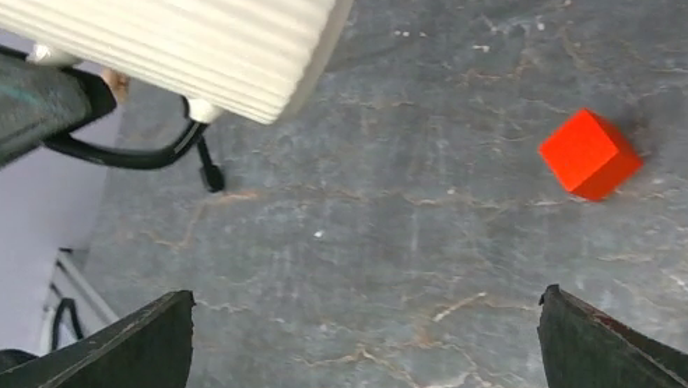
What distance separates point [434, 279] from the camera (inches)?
Approximately 12.1 in

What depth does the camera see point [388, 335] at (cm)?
Approximately 32.6 cm

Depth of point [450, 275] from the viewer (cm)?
Approximately 30.2 cm

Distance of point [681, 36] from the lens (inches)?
Approximately 9.4 in

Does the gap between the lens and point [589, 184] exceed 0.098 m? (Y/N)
Y

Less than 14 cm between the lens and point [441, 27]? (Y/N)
N

